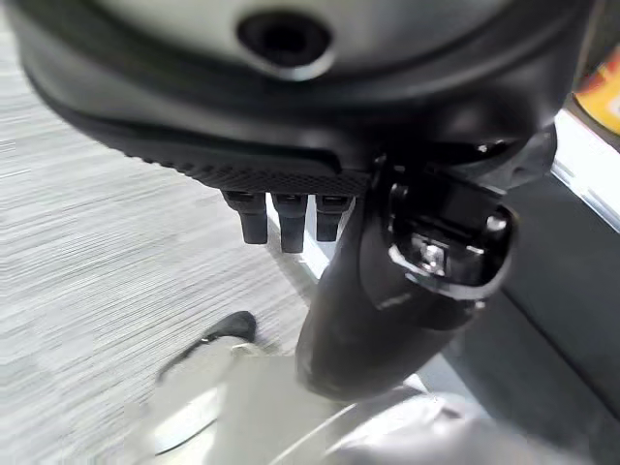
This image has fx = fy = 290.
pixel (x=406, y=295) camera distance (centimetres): 6
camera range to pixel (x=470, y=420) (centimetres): 14
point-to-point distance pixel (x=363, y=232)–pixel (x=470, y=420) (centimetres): 13
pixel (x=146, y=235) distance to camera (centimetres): 62
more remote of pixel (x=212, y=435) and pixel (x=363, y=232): pixel (x=212, y=435)
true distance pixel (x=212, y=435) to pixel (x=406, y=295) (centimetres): 23
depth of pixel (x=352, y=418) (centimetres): 15
